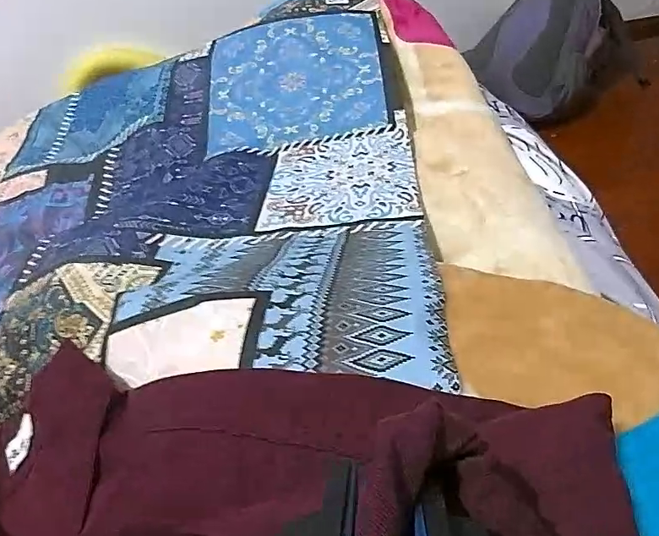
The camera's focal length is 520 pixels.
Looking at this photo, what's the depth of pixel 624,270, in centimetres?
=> ~43.5 centimetres.
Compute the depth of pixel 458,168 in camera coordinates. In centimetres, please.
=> ~43.8 centimetres.
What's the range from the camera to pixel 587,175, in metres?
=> ~1.037 metres.
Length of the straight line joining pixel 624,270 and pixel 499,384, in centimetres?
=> ~33.0 centimetres.
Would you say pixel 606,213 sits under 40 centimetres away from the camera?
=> No.
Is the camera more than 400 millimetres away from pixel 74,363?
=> No.
